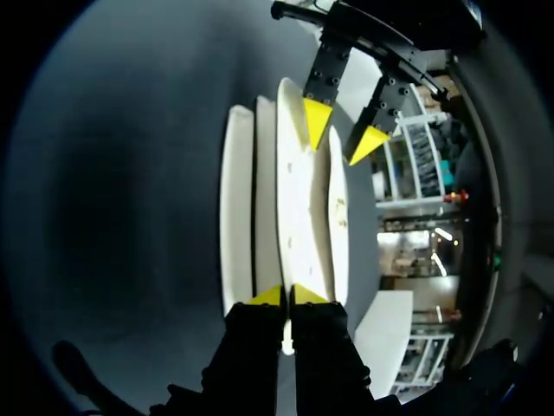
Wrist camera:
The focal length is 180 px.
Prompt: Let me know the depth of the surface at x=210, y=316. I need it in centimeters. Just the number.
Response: 11.7

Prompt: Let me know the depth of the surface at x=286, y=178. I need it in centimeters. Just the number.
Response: 11.0

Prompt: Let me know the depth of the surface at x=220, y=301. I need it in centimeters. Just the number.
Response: 12.7

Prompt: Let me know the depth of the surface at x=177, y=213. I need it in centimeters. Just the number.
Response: 10.8

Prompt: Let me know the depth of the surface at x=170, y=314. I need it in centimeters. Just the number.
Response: 9.3

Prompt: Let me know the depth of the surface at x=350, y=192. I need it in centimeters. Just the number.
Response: 38.2

